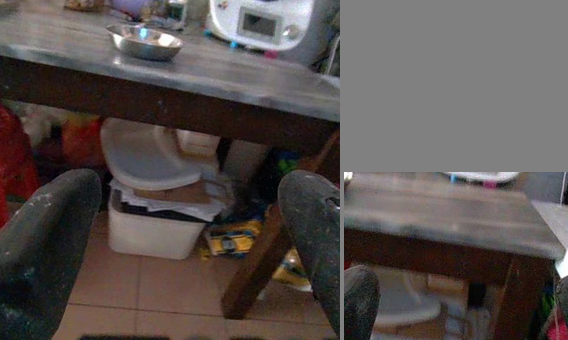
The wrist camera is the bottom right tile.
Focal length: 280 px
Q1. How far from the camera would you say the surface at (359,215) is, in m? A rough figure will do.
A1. 0.41 metres.

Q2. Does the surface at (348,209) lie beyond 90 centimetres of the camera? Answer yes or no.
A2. No.

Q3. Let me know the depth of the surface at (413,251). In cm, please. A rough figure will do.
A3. 44 centimetres.

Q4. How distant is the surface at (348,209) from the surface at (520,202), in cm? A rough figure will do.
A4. 38 centimetres.

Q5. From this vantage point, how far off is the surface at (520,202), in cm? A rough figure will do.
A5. 64 centimetres.

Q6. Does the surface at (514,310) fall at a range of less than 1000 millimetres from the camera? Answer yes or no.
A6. Yes.

